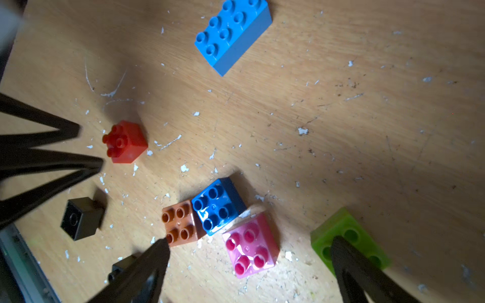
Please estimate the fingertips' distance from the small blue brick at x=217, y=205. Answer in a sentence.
The gap between the jaw tips and the small blue brick at x=217, y=205 is about 46 mm.

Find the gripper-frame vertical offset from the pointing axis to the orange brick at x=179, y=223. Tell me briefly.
It's 29 mm down in the gripper's frame.

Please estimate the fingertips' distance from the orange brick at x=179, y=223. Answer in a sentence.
The gap between the jaw tips and the orange brick at x=179, y=223 is about 75 mm.

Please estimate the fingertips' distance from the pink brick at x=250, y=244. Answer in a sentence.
The gap between the jaw tips and the pink brick at x=250, y=244 is about 30 mm.

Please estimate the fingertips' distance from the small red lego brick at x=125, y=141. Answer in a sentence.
The gap between the jaw tips and the small red lego brick at x=125, y=141 is about 156 mm.

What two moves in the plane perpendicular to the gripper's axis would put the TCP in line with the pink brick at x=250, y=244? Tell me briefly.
Go 3 mm right and 23 mm down.

